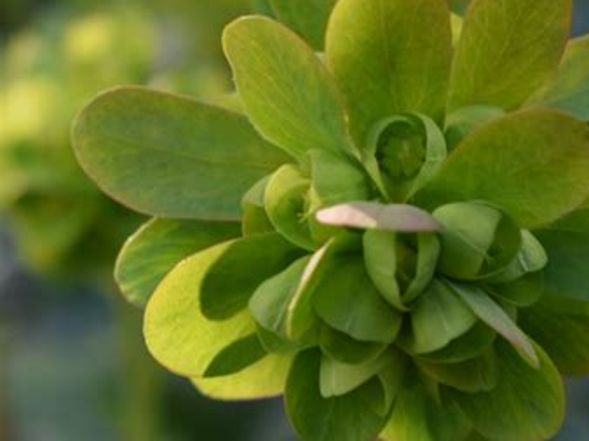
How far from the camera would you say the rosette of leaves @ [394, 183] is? roughly 31.2cm
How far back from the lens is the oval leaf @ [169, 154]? roughly 31.0cm
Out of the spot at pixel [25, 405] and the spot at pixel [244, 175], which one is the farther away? the spot at pixel [25, 405]
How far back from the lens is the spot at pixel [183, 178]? roughly 31.1cm
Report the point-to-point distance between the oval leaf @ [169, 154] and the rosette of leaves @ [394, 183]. roughly 2.9cm
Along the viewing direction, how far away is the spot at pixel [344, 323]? roughly 30.0cm
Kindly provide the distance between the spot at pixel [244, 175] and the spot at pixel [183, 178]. roughly 0.9cm
